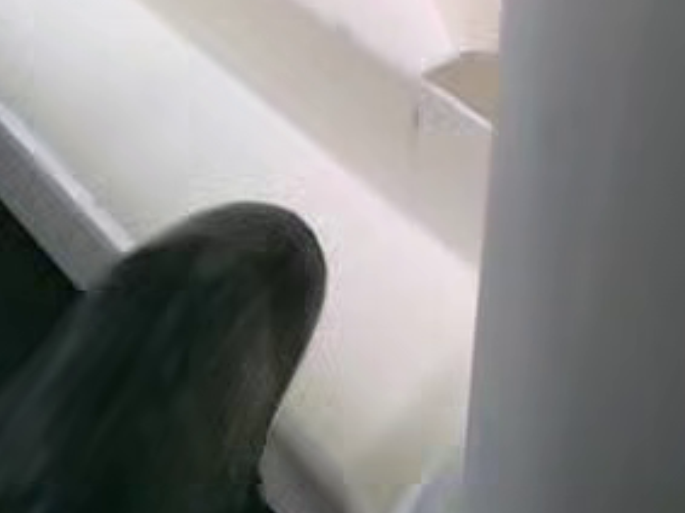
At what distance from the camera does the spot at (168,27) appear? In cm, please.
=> Looks like 17.1 centimetres.
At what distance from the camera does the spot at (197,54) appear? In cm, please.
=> Looks like 16.7 centimetres.
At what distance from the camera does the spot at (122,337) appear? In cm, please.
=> Looks like 7.1 centimetres.
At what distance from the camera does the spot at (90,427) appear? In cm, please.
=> Looks like 6.5 centimetres.
